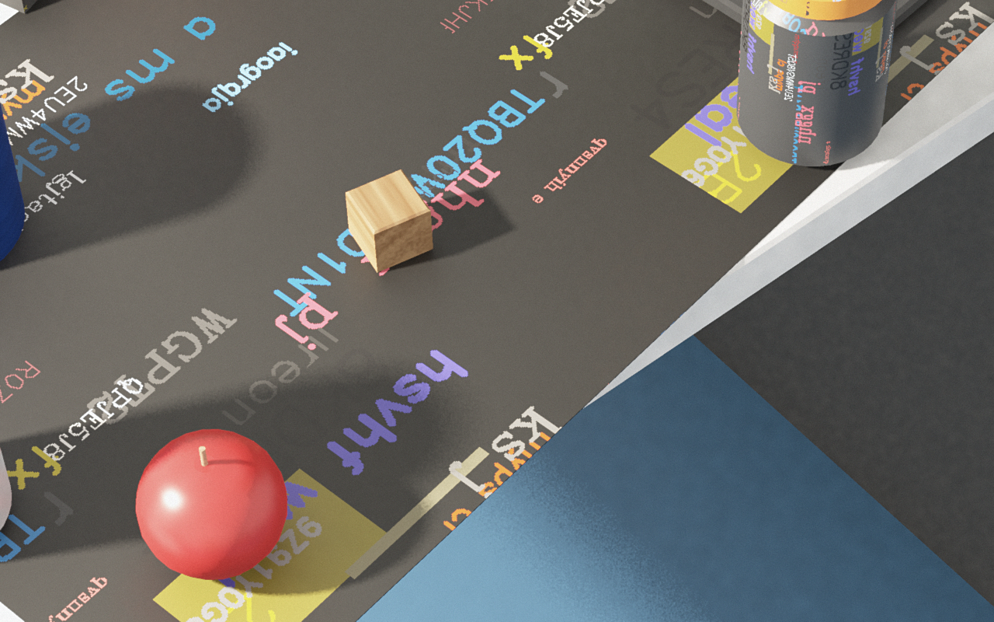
- Would you say the cube at (389,220) sits under 0.8 m away from the camera? Yes or no?
- no
- Depth of the point at (374,372) from the viewer?
- about 1.22 m
- Depth to the point at (251,440), please.
- about 1.15 m
- Need depth of the point at (883,10) from the camera.
- about 1.23 m
- Work out how far the point at (926,258) is from the camera's viewpoint.
- about 1.94 m
